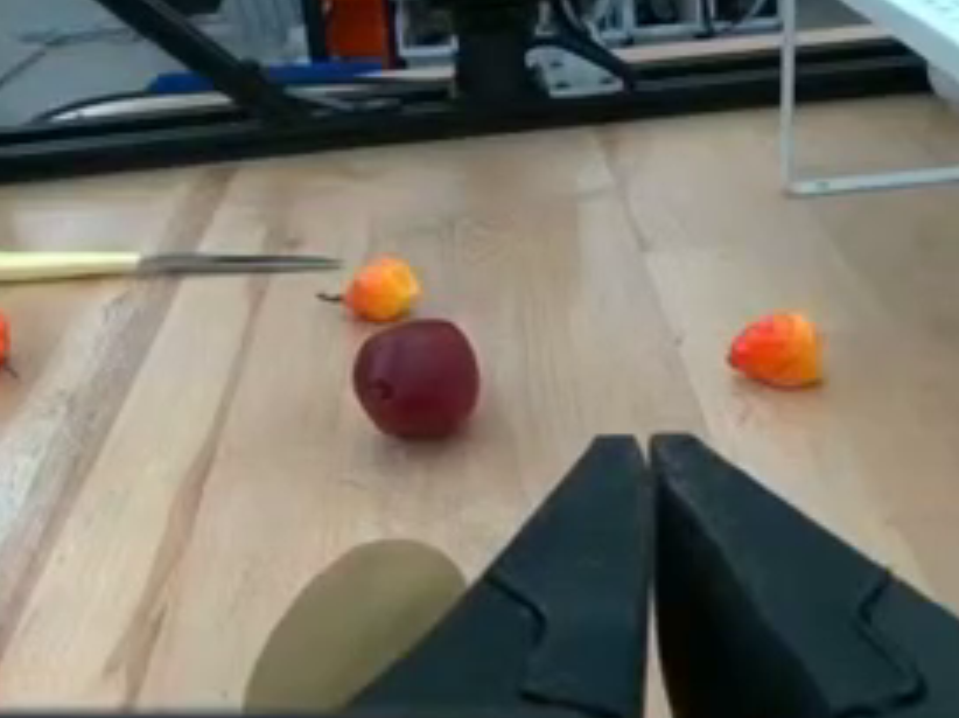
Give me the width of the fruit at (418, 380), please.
Just about 4.5 centimeters.

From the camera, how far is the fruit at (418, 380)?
It's about 41.2 centimeters away.

